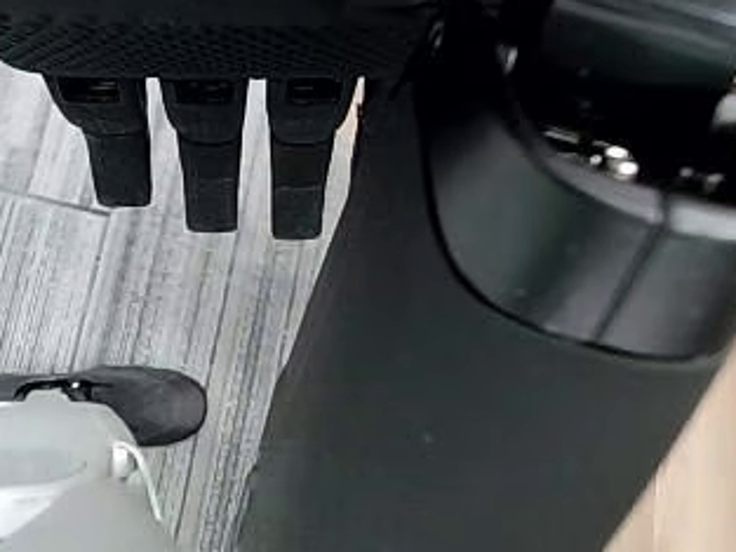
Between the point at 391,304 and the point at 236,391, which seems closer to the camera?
the point at 391,304

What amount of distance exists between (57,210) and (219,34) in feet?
1.83

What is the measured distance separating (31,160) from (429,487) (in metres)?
0.59

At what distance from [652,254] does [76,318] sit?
58.5cm

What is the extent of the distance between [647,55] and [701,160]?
0.01m

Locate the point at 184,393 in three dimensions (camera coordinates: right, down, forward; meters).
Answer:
(-0.147, 0.094, 0.570)

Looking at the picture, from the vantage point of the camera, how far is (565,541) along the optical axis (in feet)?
0.23

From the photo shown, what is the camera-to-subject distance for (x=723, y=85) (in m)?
0.06

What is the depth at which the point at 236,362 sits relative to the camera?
61.7 cm

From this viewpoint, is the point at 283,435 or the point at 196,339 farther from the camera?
the point at 196,339

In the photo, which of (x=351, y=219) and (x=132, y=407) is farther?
(x=132, y=407)

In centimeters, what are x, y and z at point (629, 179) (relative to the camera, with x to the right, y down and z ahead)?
(1.9, -0.7, 5.6)

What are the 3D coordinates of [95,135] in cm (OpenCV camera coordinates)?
(-6.4, -3.3, 15.9)

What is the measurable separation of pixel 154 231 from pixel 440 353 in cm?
57.5

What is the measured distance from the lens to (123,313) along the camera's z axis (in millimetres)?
588

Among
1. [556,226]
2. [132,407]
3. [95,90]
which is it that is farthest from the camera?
[132,407]

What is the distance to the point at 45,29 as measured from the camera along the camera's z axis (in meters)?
0.07

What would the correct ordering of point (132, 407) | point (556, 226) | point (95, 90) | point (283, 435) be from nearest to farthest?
point (556, 226)
point (283, 435)
point (95, 90)
point (132, 407)

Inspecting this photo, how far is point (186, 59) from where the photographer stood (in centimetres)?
8.7

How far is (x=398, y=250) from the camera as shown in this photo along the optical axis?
62mm

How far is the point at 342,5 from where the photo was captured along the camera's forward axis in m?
0.06

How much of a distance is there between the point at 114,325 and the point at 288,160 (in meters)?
0.47

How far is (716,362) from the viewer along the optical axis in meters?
0.06
